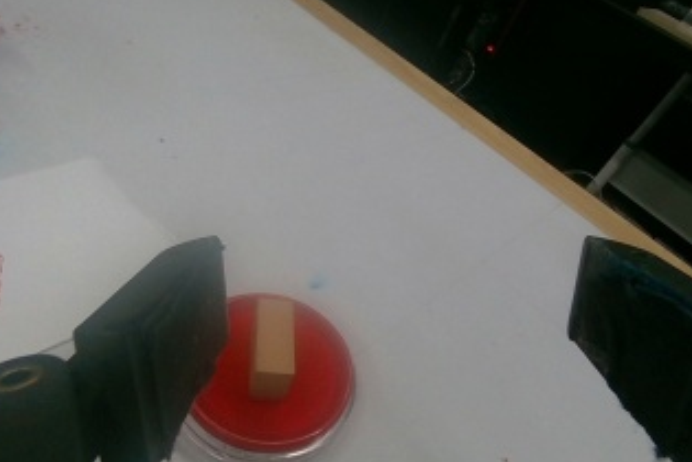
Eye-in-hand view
Question: To reach the round red dish at (264, 432), which vertical direction in the picture must the wooden block at (273, 333) travel?
Answer: down

Question: Hey, quick question: would the wooden block at (273, 333) be narrow enough for the gripper if the fingers open to 0.033m? Return a boolean.
Answer: True

